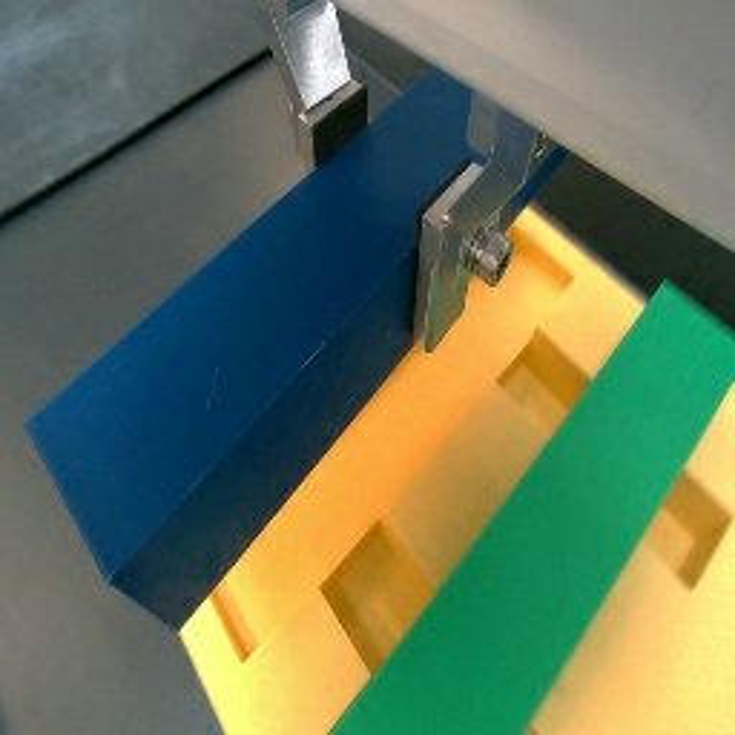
range the spot at <173, 483> to the board at <434, 460> - 11.6 cm
depth order the board at <434, 460> vs the green bar at <572, 518> - farther - the board
camera depth of the spot at <460, 590> - 14.1 cm
lens-to-spot at <21, 492> distance - 24.8 cm
farther from lens, the spot at <647, 693> or the spot at <173, 483> - the spot at <647, 693>
